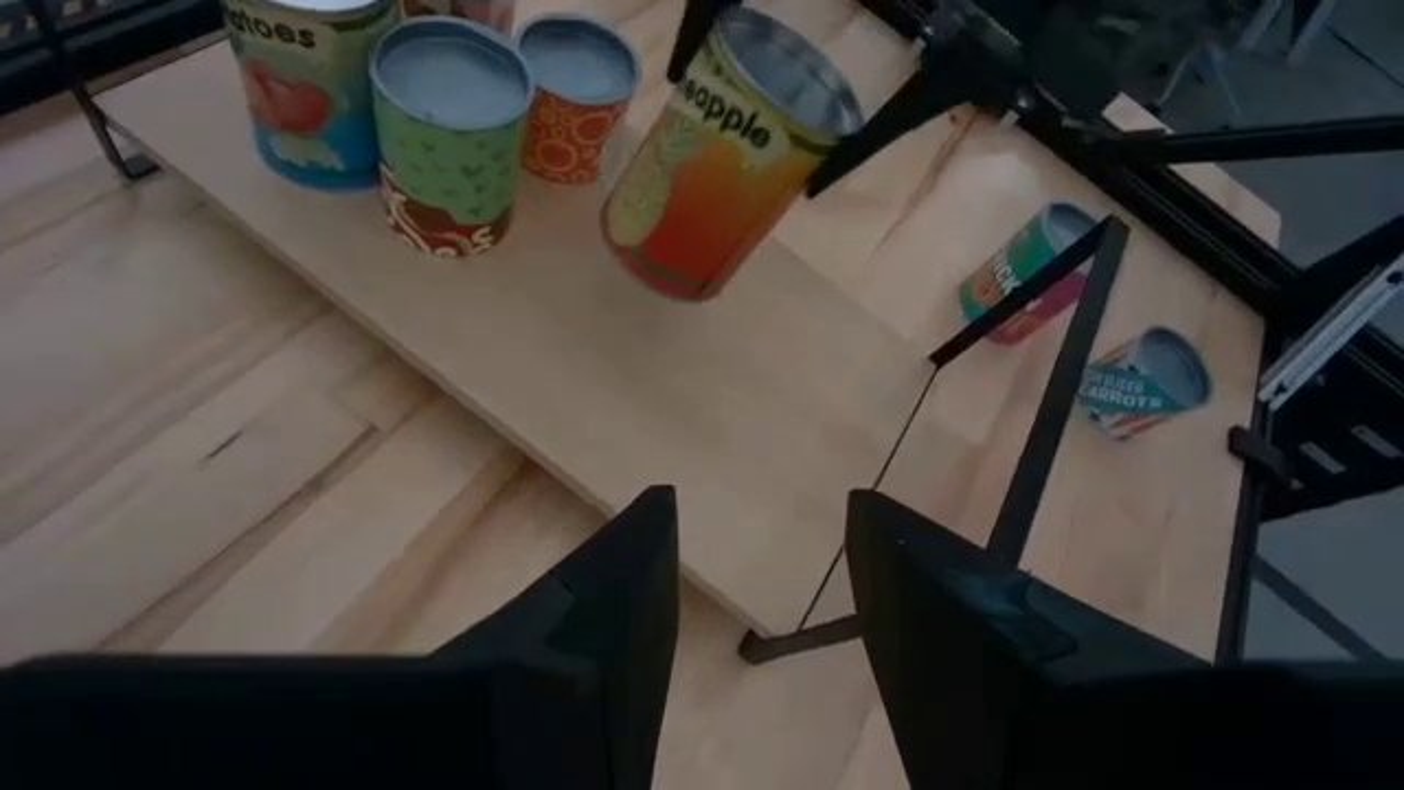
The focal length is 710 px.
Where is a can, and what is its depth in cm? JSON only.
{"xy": [757, 117], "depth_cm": 24.5}
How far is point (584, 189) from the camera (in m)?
0.393
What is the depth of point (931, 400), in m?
0.473
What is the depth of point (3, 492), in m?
0.280
